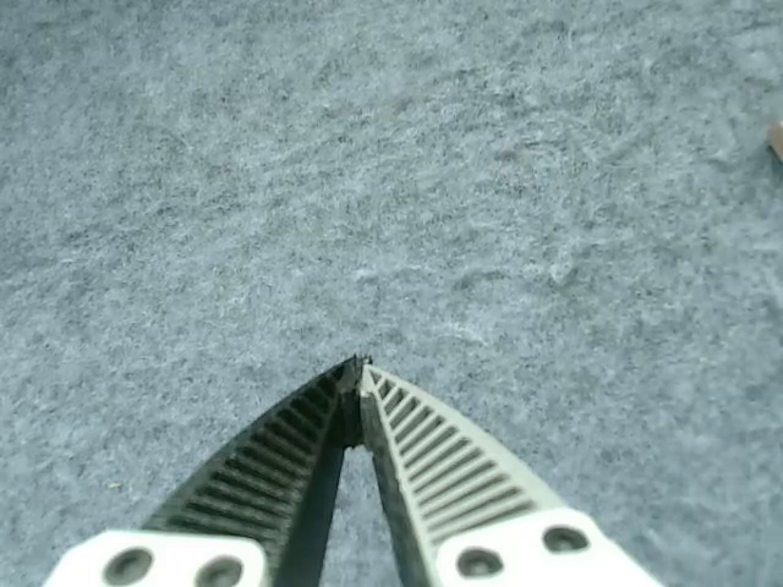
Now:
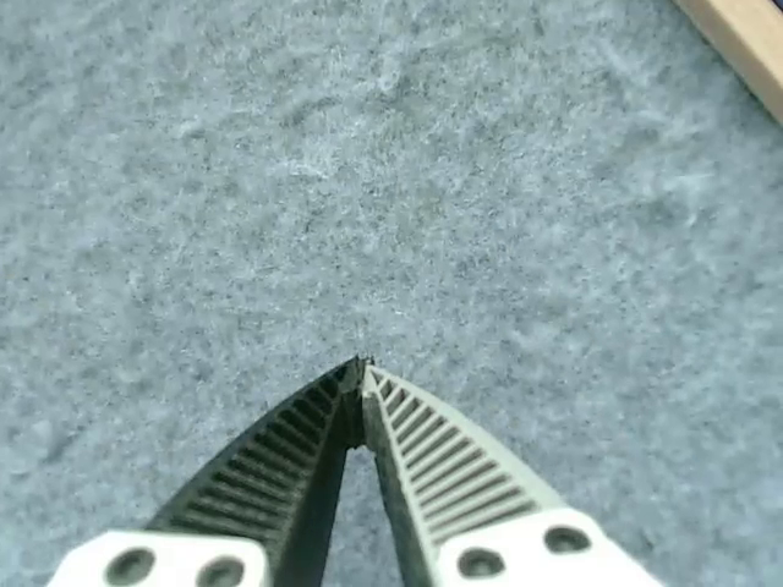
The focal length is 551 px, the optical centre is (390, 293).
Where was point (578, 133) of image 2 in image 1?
[734, 352]
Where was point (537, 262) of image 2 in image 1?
[681, 466]
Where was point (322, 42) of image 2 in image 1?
[499, 220]
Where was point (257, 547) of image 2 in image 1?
on the gripper
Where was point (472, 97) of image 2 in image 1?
[636, 297]
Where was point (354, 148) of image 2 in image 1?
[515, 322]
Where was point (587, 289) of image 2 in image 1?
[727, 502]
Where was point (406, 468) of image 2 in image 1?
on the gripper
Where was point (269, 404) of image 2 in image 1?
hidden
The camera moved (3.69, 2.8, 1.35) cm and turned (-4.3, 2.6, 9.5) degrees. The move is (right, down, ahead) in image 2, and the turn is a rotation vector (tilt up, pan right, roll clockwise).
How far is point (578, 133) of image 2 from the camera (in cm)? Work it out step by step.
Same point in image 1: (734, 352)
Lens distortion: small
Without the rotation = (734, 352) rotated by (4.3, -2.6, -9.5) degrees = (701, 256)
Shift in x = 701 - 578 = 123 px
Pixels from centre = 701 - 390 = 311 px
Depth = (focal length * move right - pixels from centre * move ahead) / shift = (551 * 3.69 - 311 * 1.35) / 123 = (2033.19 - 419.85) / 123 = 1613.34 / 123 = 13.1 cm
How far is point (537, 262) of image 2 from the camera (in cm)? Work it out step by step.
Same point in image 1: (681, 466)
Lens distortion: small
Without the rotation = (681, 466) rotated by (4.3, -2.6, -9.5) degrees = (665, 372)
Shift in x = 665 - 537 = 128 px
Pixels from centre = 665 - 390 = 275 px
Depth = (focal length * move right - pixels from centre * move ahead) / shift = (551 * 3.69 - 275 * 1.35) / 128 = (2033.19 - 371.25) / 128 = 1661.94 / 128 = 13.0 cm
